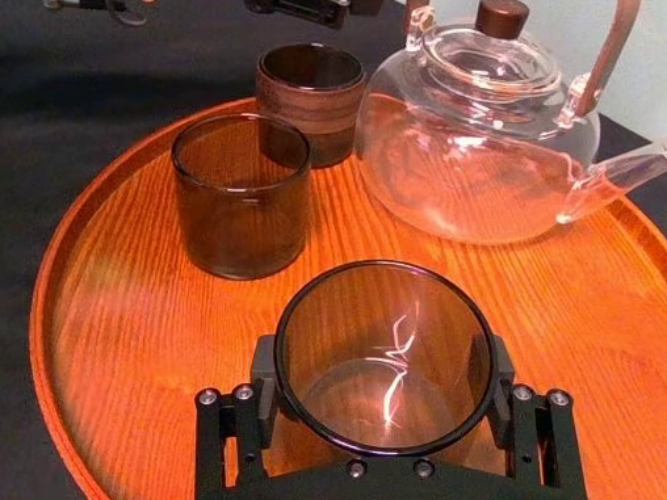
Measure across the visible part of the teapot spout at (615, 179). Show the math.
Physical size ≈ 2.1 cm
Edges: (606, 160), (623, 195)
Size in pixels = √((623 − 606)² + (195 − 160)²) = 39 px
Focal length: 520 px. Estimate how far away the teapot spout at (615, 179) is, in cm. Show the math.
Depth = focal length × physical size ÷ size in pixels = 520 × 2.1 ÷ 39 = 28.0 cm
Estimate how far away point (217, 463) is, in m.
0.138
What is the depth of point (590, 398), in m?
0.230
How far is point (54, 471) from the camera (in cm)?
18.6
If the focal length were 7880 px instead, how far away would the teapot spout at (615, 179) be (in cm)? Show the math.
Depth = focal length × physical size ÷ size in pixels = 7880 × 2.1 ÷ 39 = 424.3 cm
